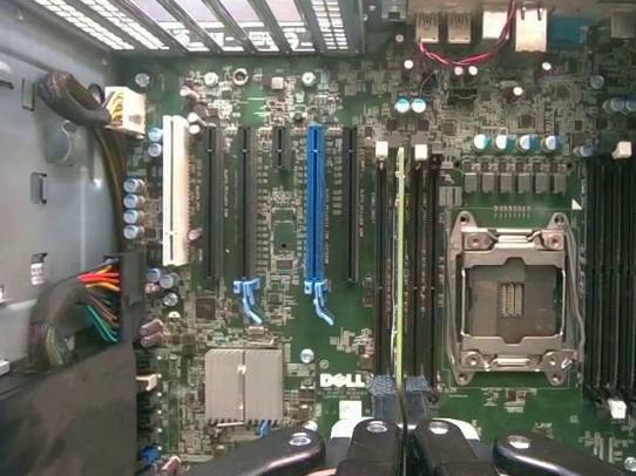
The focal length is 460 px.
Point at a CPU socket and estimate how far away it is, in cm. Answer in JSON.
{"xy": [512, 298], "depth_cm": 27.1}
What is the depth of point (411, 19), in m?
0.260
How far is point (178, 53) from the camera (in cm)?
27.0
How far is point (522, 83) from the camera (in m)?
0.272
